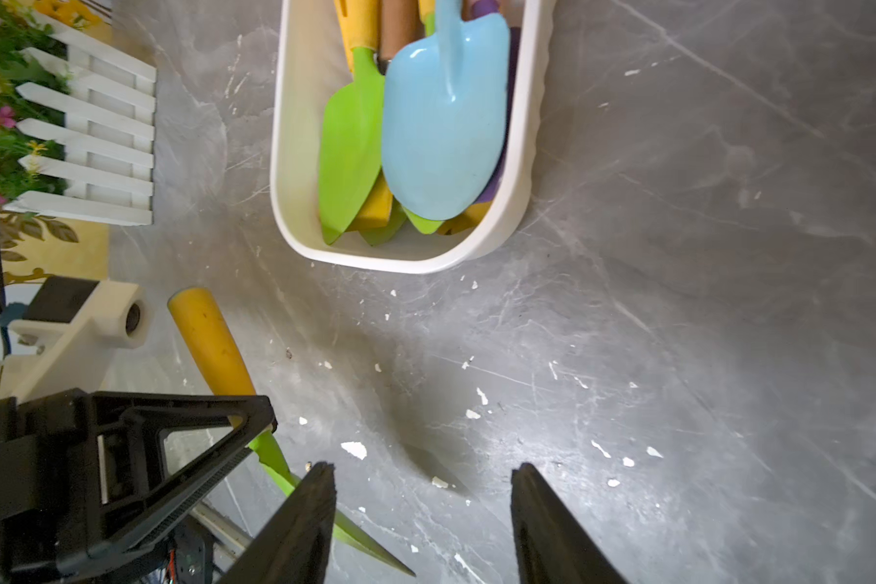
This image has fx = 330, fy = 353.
The off-center distance of the yellow handle at (194, 308) from the gripper centerline is 14 cm left.
Relative to the jaws and in their own frame, the pale blue shovel is 1 cm right, 11 cm up and 14 cm forward.
Along the tool axis, the yellow handle at (194, 308) sits beyond the tool tip by 12 cm.
